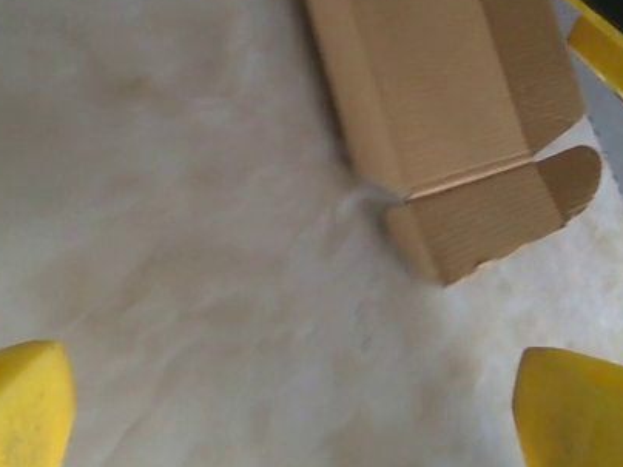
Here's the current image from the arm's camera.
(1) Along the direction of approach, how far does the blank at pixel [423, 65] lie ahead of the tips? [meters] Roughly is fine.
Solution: 0.28 m
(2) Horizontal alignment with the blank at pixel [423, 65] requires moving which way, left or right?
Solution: right
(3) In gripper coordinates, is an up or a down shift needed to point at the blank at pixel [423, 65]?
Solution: down
